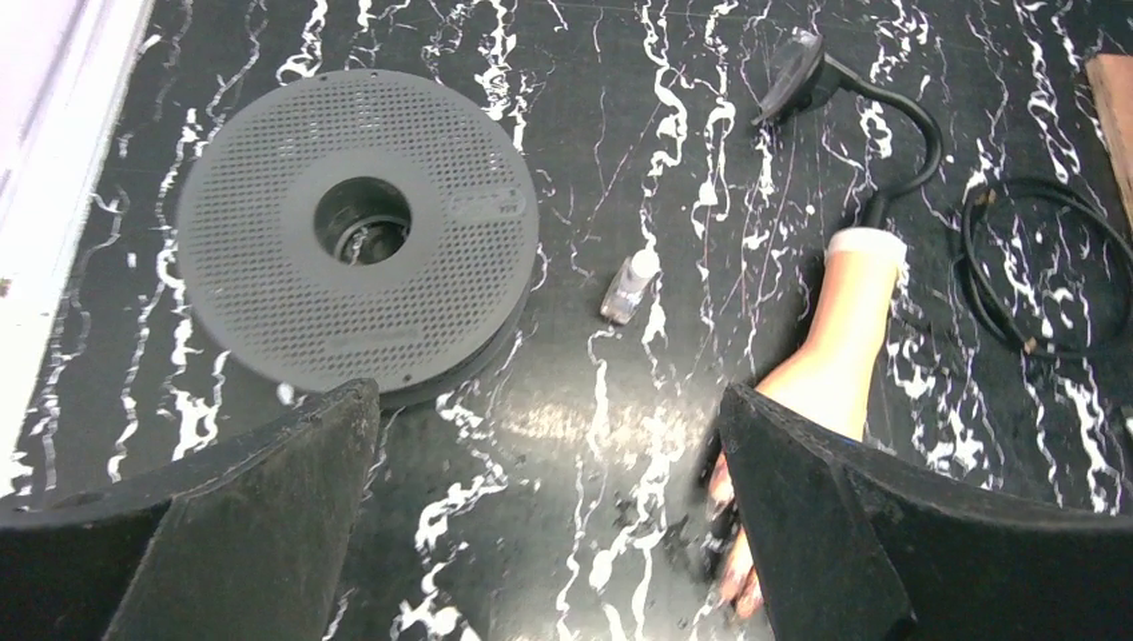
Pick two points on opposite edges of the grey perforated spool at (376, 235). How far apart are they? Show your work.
Physical size ≈ 19.8 cm
Endpoints: (182, 193), (531, 270)
Apparent size = √((531 - 182)² + (270 - 193)²) = 357 px
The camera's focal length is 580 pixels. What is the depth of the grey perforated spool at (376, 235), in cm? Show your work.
Depth = focal length · physical size / apparent size = 580 · 19.8 / 357 = 32.2 cm
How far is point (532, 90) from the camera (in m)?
0.438
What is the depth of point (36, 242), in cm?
38.3
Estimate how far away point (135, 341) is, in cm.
36.0
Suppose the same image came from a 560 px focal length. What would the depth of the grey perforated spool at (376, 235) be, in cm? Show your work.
Depth = focal length · physical size / apparent size = 560 · 19.8 / 357 = 31.1 cm
